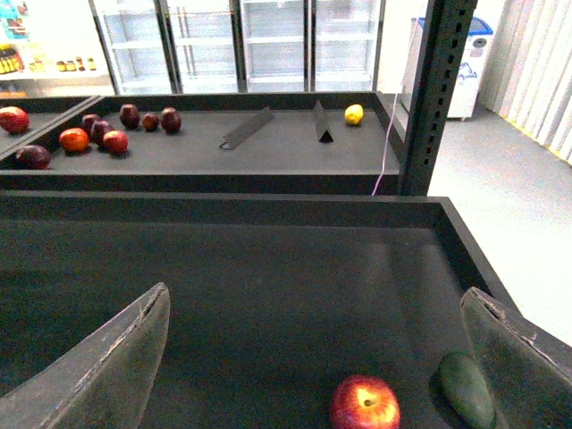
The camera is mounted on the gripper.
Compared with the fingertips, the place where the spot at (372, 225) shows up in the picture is higher.
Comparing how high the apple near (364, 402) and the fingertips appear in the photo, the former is lower.
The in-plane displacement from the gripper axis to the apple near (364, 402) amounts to 8.3 centimetres right and 32.6 centimetres down.
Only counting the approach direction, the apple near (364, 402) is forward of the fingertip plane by 17.6 centimetres.
